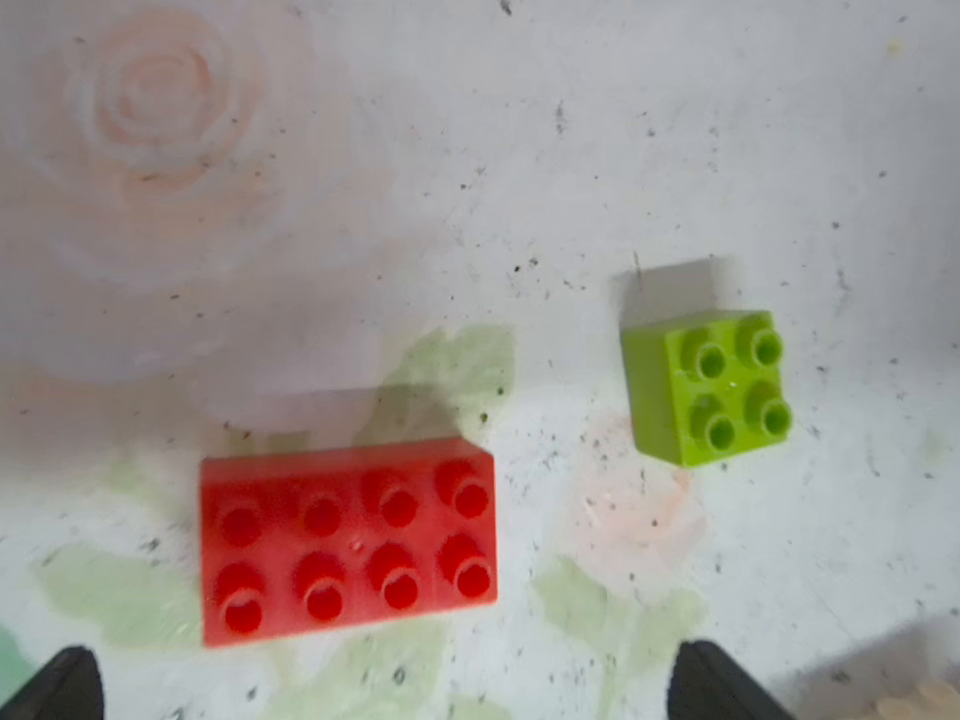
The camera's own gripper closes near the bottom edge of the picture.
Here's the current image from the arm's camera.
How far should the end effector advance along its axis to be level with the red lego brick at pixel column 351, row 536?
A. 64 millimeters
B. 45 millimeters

B

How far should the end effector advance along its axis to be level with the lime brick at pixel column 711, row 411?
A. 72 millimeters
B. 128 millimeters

A

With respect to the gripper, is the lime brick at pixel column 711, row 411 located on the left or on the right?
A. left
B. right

B

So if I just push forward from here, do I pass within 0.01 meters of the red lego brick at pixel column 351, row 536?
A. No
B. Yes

A

